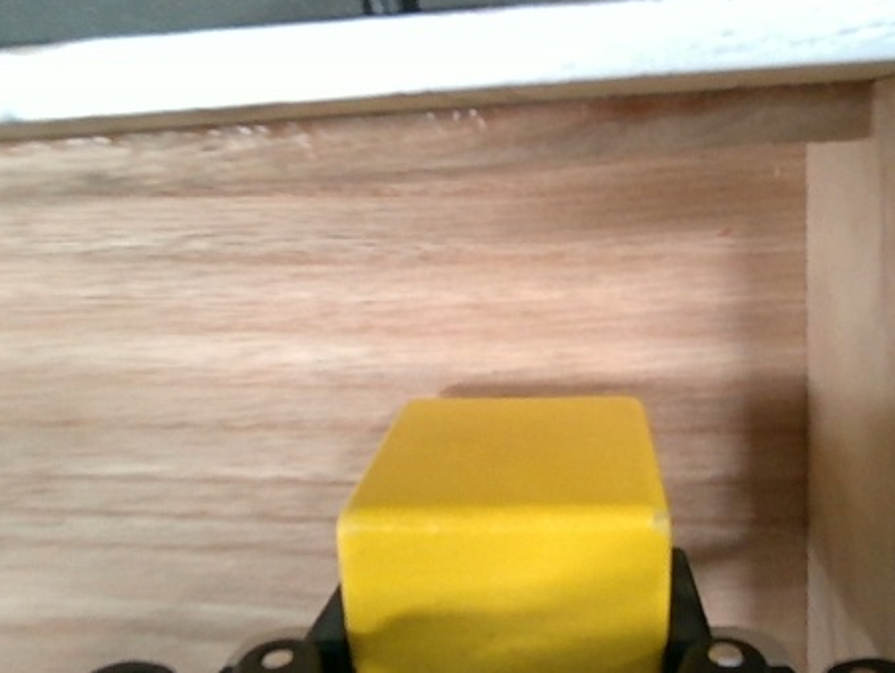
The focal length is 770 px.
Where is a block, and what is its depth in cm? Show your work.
Pixel: (504, 524)
Edges: (343, 589), (669, 589)
Size in the image = 669 − 343 = 326 px
Real size ≈ 4.8 cm
Depth = focal length × real size / size in the image = 770 × 4.8 / 326 = 11.3 cm
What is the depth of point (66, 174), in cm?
13.5
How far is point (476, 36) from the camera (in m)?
0.089
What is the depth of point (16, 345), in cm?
17.1
